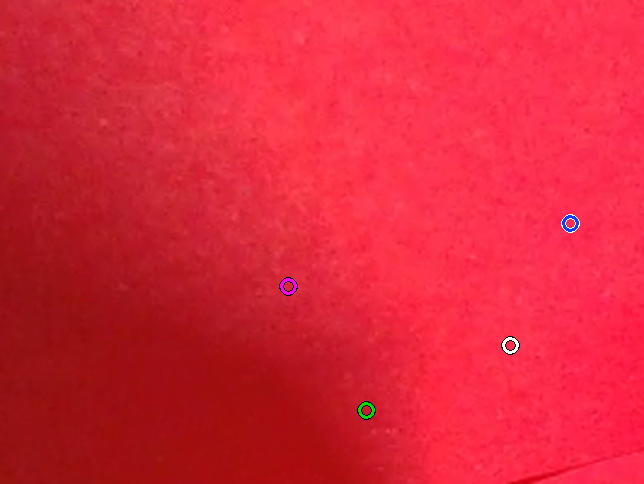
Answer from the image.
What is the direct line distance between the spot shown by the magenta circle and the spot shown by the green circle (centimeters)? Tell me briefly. approx 1.4 cm
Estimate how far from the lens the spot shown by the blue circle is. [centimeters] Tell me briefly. I'd say 8.6 cm.
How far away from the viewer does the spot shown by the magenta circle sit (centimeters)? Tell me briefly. Approximately 6.9 cm.
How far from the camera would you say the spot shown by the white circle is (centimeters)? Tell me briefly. About 8.5 cm.
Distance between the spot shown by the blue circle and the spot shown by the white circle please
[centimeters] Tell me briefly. My estimate is 1.2 cm.
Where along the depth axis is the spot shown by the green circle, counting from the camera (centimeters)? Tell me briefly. Depth: 7.7 cm.
